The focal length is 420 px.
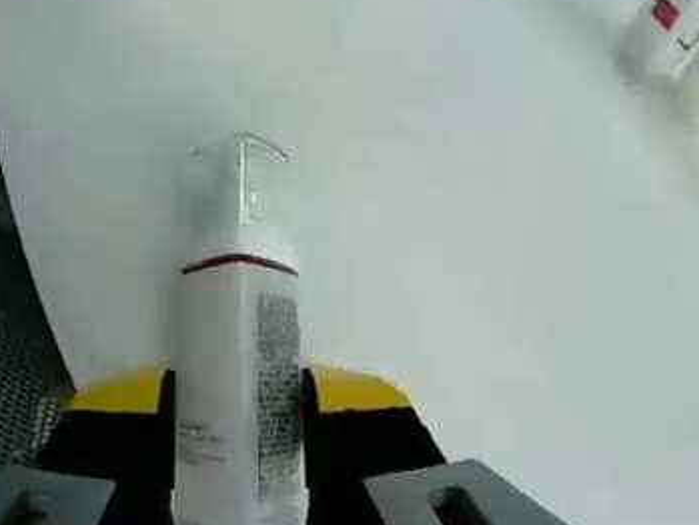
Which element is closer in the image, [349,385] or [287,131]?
[349,385]

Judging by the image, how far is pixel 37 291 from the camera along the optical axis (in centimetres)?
13.5

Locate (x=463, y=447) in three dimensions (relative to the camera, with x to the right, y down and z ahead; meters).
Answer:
(0.044, 0.066, 0.138)

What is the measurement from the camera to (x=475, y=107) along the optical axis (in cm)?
18.0

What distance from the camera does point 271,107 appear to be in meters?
0.164

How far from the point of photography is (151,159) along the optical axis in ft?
0.489

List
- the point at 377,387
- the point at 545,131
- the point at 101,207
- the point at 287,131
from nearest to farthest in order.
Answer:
the point at 377,387 → the point at 101,207 → the point at 287,131 → the point at 545,131

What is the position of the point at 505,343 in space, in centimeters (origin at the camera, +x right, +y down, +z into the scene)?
(5.9, 3.2, 15.0)

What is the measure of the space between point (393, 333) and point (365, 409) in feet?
0.174

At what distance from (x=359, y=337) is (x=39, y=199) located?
13.6cm

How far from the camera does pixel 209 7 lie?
17.7 centimetres

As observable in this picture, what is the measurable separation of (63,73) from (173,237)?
109 millimetres

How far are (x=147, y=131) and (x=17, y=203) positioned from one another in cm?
6.5

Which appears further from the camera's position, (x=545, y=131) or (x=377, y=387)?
(x=545, y=131)

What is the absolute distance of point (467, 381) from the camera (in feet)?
0.473

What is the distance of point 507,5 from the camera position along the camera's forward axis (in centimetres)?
21.0

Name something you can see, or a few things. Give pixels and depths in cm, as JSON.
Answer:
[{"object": "white pump bottle", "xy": [237, 385], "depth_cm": 10.3}, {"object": "white counter", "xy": [455, 115], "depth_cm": 17.6}]

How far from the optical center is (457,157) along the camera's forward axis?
6.67 inches
